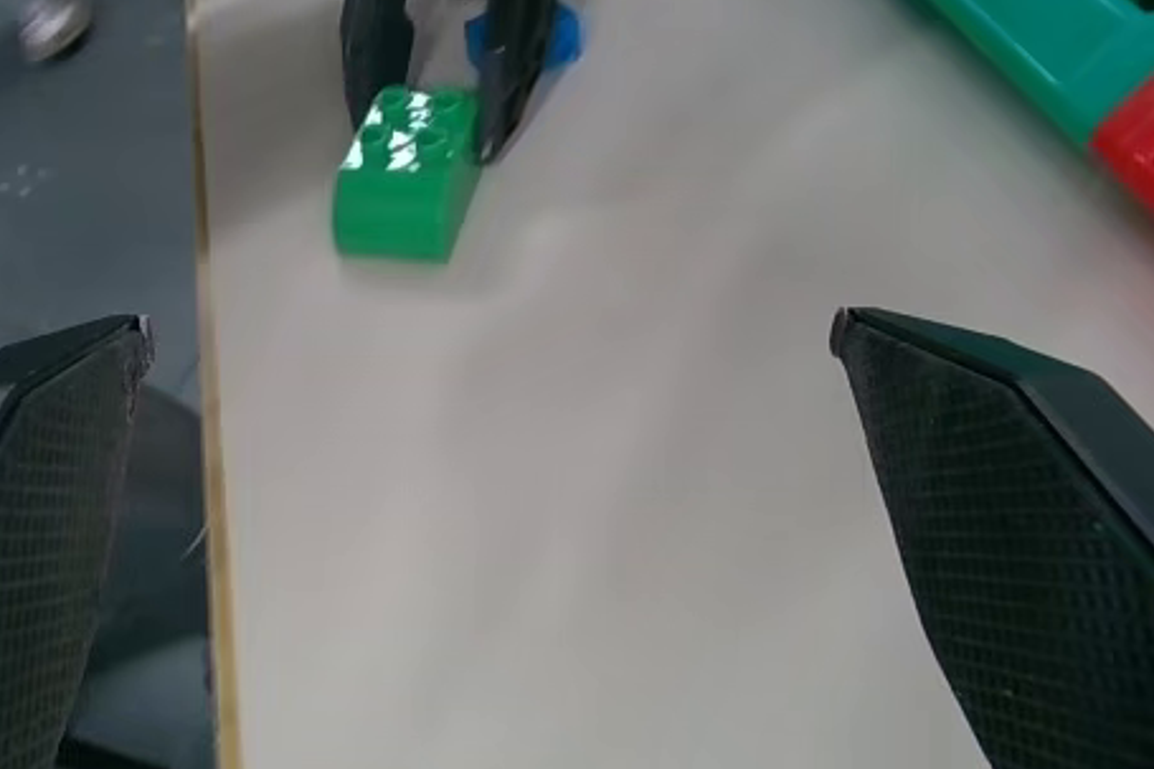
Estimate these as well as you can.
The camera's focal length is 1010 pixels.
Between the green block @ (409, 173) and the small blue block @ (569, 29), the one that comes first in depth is the green block.
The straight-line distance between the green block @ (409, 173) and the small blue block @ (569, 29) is 3 inches.
